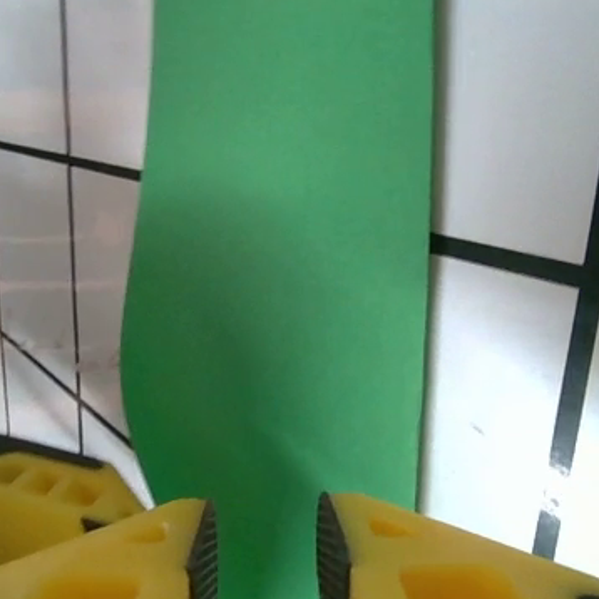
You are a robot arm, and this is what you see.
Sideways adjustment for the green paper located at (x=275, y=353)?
0.3 cm to the right
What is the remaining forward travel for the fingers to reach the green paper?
7.6 cm
